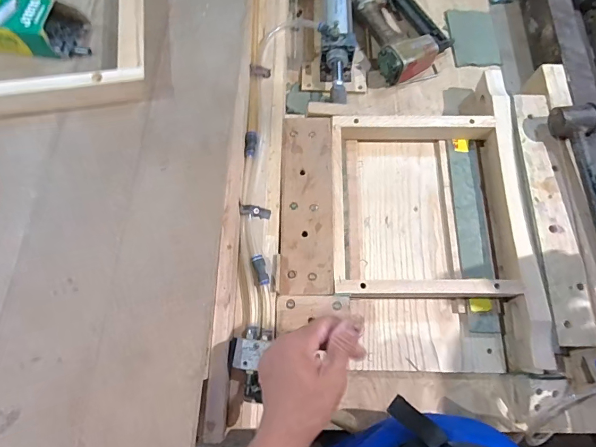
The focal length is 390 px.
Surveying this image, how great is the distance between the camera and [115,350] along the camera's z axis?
17.35 inches

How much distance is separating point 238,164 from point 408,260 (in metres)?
0.30

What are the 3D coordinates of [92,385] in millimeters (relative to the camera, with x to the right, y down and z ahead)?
(-221, 173, 431)

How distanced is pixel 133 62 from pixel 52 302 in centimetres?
31.6

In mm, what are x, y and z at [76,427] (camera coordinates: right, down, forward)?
(-231, 213, 422)

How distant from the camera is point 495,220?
2.078 feet

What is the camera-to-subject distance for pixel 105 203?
48.7 centimetres

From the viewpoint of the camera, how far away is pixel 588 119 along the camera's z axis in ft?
1.85

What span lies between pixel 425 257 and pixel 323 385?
1.034 feet

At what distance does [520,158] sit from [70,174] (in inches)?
25.70

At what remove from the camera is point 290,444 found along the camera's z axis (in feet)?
1.18

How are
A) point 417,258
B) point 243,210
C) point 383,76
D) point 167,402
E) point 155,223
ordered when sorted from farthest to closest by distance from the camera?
point 383,76 → point 417,258 → point 243,210 → point 155,223 → point 167,402

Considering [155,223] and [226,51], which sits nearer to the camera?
[155,223]

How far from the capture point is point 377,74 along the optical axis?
72.8cm

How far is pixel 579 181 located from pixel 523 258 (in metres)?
0.15

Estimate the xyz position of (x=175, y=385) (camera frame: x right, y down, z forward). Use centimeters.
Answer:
(-13.2, 17.4, 42.9)

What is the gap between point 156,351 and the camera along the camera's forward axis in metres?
0.44

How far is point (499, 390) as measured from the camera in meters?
0.57

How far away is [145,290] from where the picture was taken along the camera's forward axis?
456 millimetres

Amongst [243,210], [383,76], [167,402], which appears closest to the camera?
[167,402]

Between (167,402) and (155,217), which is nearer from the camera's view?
(167,402)

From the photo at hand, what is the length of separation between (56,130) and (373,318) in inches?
20.46

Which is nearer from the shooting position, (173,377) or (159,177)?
(173,377)
